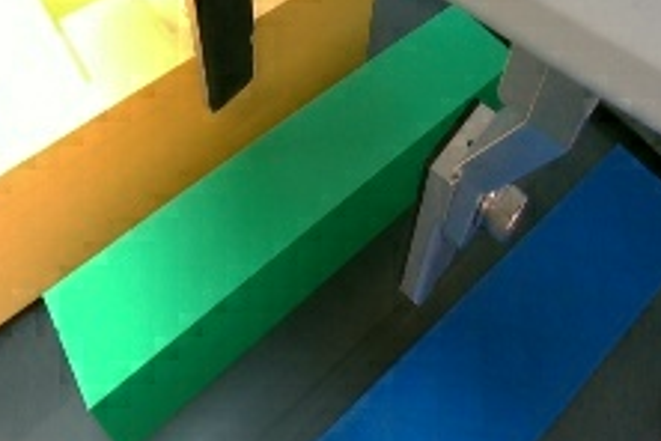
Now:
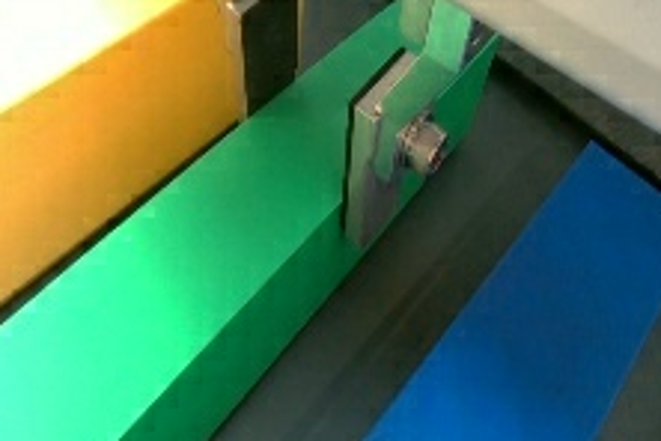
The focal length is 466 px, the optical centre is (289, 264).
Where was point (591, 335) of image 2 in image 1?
[592, 303]
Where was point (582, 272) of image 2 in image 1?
[592, 254]
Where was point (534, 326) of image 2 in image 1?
[545, 291]
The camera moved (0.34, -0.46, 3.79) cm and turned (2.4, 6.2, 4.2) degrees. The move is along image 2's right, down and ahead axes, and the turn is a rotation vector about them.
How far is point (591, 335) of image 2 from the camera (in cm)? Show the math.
Same point in image 1: (592, 303)
Lens distortion: small, but non-square pixels can throw off triangulation
Depth ≈ 12.1 cm
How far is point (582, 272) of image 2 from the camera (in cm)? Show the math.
Same point in image 1: (592, 254)
Lens distortion: small
Without the rotation = (592, 254) rotated by (-2.4, -6.2, -4.2) degrees = (524, 255)
Shift in x = 524 - 582 = -58 px
Pixels from centre = 524 - 289 = 235 px
Depth = (focal length · move right - pixels from centre · move ahead) / shift = (466 · 0.34 - 235 · 3.79) / (-58) = (158.44 - 890.65) / (-58) = -732.21 / (-58) = 12.6 cm
